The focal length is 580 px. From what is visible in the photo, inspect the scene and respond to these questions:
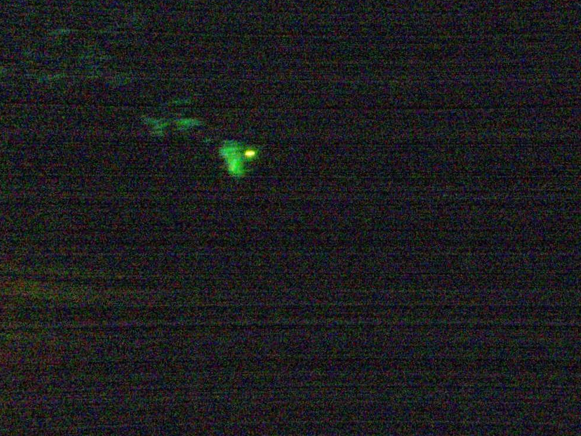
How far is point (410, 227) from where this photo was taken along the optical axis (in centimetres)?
1139

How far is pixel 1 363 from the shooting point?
25.0 feet

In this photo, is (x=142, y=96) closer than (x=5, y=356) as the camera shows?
No

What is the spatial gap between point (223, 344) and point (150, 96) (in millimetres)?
7397

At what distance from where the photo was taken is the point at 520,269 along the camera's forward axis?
963 centimetres

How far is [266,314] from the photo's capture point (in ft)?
25.6

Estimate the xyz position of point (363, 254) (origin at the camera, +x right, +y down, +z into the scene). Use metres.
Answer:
(1.58, 0.75, 12.33)

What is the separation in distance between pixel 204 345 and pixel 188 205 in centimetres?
1899

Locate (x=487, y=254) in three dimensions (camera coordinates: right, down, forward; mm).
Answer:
(3589, 642, 10167)

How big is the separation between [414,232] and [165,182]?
18.0 metres

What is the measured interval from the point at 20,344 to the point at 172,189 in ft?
64.4

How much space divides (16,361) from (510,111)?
8.23 meters

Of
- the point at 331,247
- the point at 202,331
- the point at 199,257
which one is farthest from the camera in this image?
the point at 199,257

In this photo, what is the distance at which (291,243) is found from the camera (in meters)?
12.7

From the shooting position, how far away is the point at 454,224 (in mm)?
10319

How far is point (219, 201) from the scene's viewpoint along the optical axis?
24909mm

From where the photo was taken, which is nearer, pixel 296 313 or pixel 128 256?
pixel 296 313

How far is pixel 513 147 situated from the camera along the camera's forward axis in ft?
31.7

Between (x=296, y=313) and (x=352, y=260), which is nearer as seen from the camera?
(x=296, y=313)

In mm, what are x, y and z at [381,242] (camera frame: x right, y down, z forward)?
(1890, 486, 11789)

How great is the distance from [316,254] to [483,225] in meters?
3.63

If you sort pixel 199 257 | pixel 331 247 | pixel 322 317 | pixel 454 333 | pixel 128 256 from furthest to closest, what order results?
pixel 128 256 > pixel 199 257 > pixel 331 247 > pixel 322 317 > pixel 454 333

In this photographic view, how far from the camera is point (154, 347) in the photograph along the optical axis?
840 cm
